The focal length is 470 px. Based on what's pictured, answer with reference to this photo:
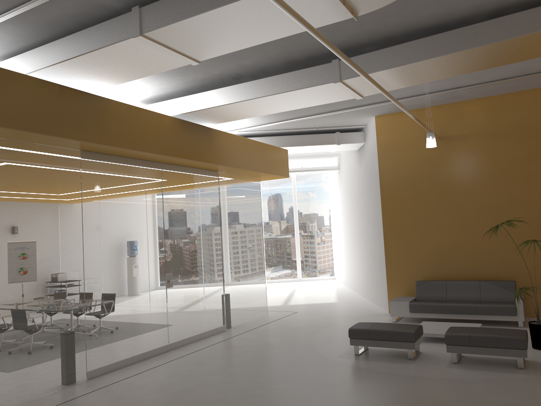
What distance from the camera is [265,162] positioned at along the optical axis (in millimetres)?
10593

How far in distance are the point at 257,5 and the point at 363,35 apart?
229cm

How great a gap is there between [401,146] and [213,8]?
6.96m

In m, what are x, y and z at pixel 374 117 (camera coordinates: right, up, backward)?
(2.42, 1.99, -10.90)

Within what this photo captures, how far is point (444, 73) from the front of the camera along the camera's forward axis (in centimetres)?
665

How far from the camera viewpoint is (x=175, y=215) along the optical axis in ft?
28.0

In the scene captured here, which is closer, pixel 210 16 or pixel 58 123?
pixel 210 16

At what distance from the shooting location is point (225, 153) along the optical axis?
924cm

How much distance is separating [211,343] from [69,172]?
155 inches

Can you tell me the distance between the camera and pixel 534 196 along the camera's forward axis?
9212mm

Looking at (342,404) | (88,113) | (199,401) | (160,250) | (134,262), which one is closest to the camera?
(342,404)

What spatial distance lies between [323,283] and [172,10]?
1397 centimetres

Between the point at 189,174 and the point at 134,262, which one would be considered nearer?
the point at 134,262

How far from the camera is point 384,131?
35.2 feet

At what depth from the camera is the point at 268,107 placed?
785 centimetres

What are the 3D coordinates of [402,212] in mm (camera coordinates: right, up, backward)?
(2945, -207, -10467)

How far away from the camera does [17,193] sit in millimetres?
5937

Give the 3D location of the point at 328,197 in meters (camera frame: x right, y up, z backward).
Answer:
(2.32, 0.22, -18.82)

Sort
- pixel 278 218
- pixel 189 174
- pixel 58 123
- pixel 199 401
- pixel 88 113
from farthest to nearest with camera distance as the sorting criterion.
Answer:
1. pixel 278 218
2. pixel 189 174
3. pixel 88 113
4. pixel 58 123
5. pixel 199 401

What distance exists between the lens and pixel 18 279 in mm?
5862

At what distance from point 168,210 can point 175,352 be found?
246 cm

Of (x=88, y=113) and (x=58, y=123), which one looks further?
(x=88, y=113)

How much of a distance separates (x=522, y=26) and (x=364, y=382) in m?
4.69
